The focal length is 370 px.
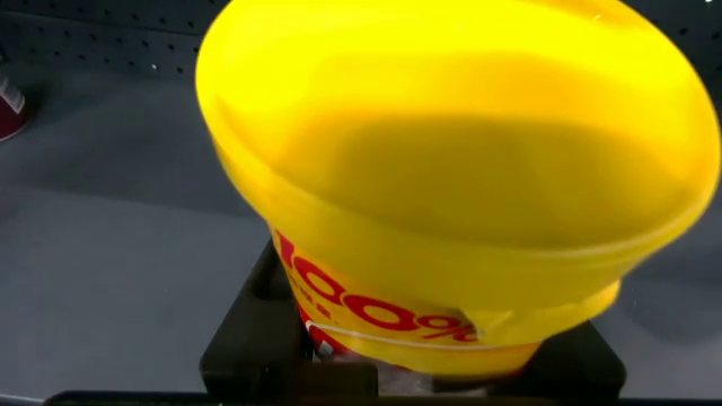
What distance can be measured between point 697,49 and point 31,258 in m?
0.49

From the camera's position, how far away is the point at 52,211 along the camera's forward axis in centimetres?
26.1

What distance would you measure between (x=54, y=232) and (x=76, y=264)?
0.03m

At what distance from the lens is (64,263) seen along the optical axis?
237mm

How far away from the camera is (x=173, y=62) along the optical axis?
34.3 centimetres

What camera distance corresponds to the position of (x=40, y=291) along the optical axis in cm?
22.3

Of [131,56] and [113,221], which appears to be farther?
[131,56]

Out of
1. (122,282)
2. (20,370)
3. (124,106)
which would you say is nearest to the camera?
(20,370)

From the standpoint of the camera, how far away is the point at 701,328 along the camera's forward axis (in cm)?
25.0

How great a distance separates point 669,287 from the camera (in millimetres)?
269

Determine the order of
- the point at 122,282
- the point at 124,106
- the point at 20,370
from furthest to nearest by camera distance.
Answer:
1. the point at 124,106
2. the point at 122,282
3. the point at 20,370

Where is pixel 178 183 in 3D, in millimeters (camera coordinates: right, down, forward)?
(-142, -16, 287)

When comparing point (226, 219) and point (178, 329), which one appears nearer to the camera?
point (178, 329)

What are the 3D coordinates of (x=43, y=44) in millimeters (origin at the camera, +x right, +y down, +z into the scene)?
(-301, -150, 350)

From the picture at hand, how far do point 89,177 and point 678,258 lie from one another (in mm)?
457

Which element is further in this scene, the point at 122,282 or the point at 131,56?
the point at 131,56

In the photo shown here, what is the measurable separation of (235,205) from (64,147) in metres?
0.16

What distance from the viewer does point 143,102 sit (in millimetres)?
347

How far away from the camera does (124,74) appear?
1.178 ft

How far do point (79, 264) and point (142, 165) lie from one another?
0.09 meters

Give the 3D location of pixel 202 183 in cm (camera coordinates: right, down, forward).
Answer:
(-12.4, -1.6, 29.0)

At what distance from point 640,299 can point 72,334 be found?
36.2 centimetres

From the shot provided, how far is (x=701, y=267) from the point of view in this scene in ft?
0.93
